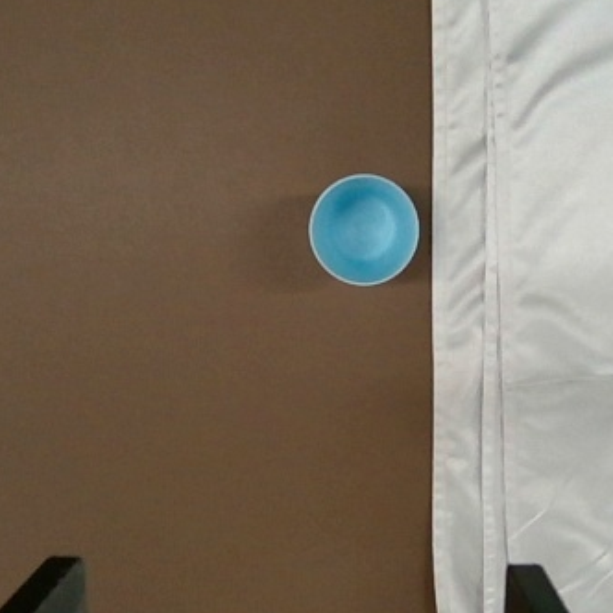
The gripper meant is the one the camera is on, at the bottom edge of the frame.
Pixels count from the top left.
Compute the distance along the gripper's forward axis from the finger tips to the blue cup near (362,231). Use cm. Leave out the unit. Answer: 40.0
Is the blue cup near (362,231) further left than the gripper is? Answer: nope
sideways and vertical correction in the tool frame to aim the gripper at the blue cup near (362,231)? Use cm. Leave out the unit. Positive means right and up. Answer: (2.6, 10.1)
